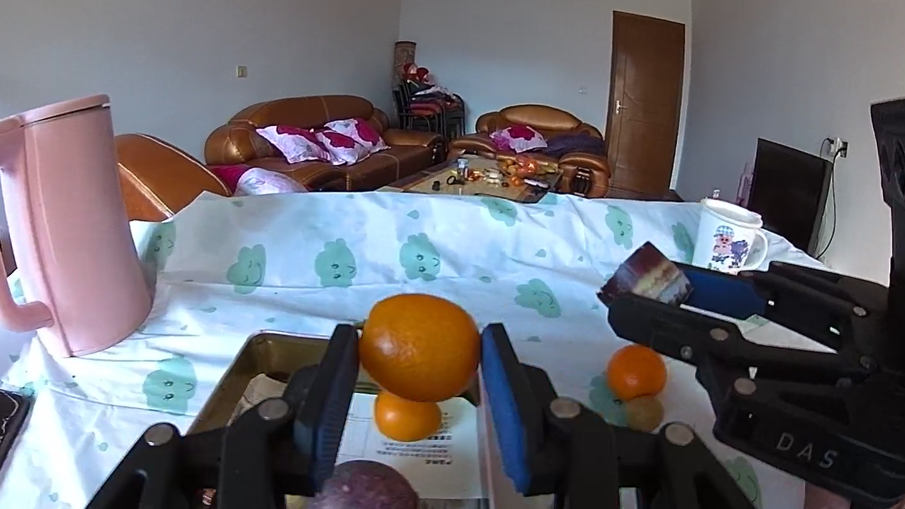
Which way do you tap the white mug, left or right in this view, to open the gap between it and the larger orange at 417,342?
right
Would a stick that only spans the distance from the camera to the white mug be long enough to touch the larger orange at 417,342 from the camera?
yes
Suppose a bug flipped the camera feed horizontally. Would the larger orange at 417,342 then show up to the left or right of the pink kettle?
left
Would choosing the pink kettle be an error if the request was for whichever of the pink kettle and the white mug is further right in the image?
yes
